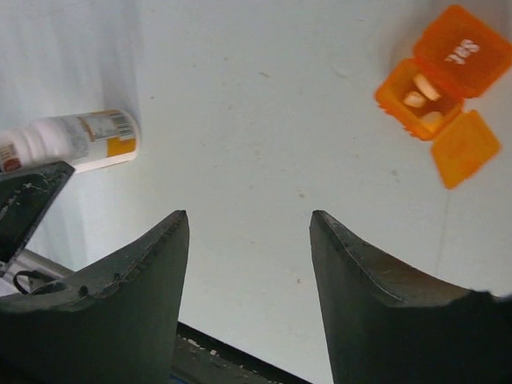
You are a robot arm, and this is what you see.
Ignoring sideways offset, the white pill bottle is ahead of the fingertips along the tool axis by 13.2cm.
The horizontal offset in the image from the tool tip to the orange pill box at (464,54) is 10.0cm to the right.
Relative to my fingers, the white pill bottle is on my left.
The forward offset of the orange pill box from the gripper's fingertips along the approach axis is 7.2cm.
